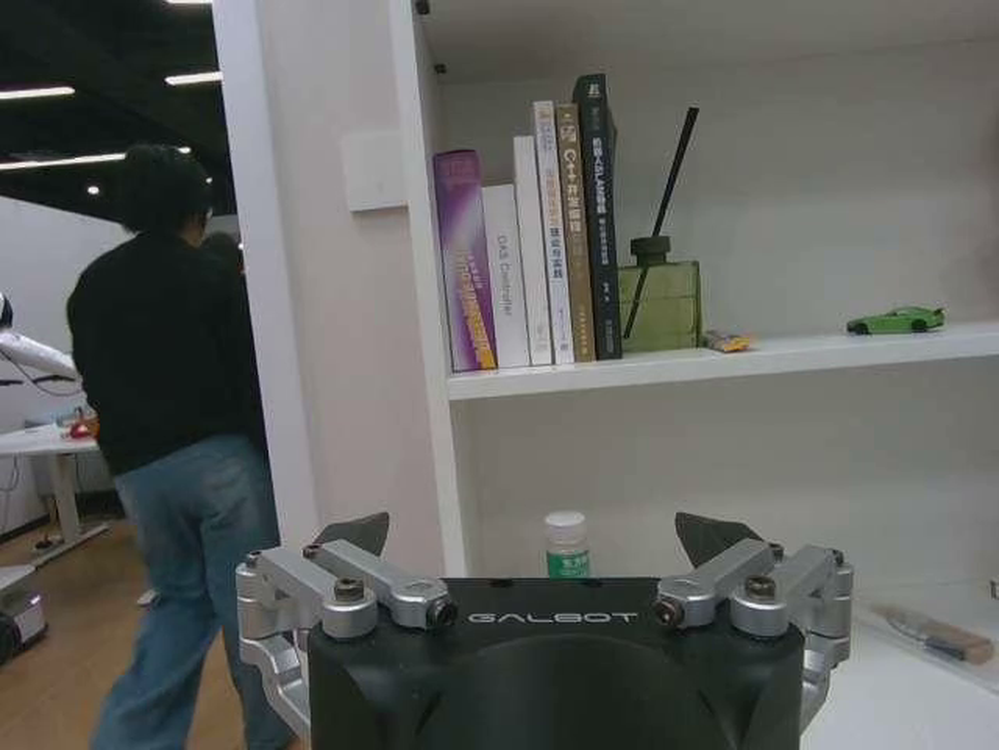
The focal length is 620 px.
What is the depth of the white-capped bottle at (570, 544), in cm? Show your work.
Actual size ≈ 3.8 cm
Edges: (546, 546), (587, 544)
Size in the image = sqrt((587 - 546)^2 + (546 - 544)^2) = 41 px
Depth = focal length * actual size / size in the image = 620 * 3.8 / 41 = 57.5 cm
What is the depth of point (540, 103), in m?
0.552
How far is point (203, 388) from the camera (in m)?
1.324
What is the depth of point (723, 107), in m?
0.728
